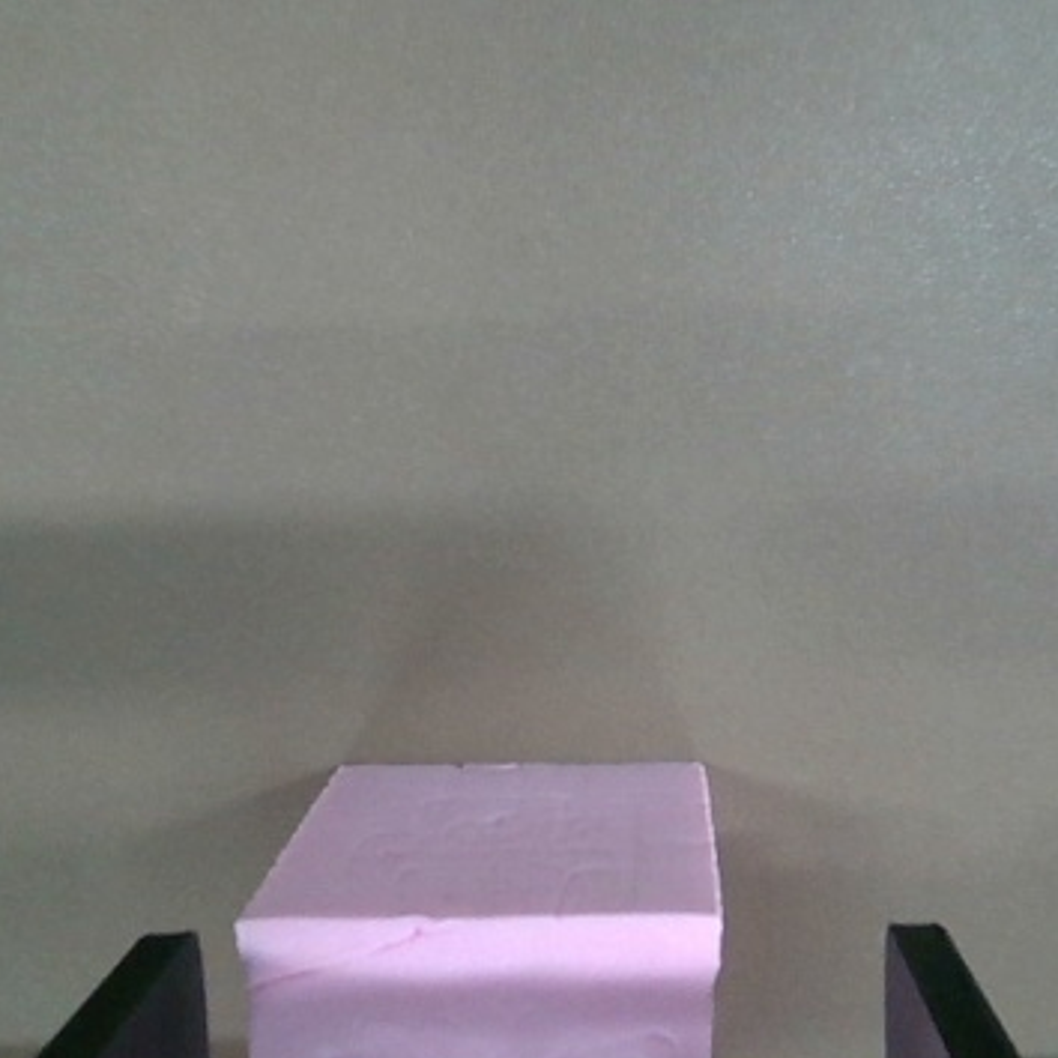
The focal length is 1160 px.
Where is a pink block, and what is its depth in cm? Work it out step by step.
Position in the image: (479, 948)
Edge pixels: (252, 1001), (709, 1001)
Size in pixels = 709 − 252 = 457 px
True size ≈ 5.5 cm
Distance = focal length × true size / size in pixels = 1160 × 5.5 / 457 = 14.0 cm
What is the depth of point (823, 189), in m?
0.188
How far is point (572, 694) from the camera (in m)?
0.198
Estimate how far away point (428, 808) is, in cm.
17.9
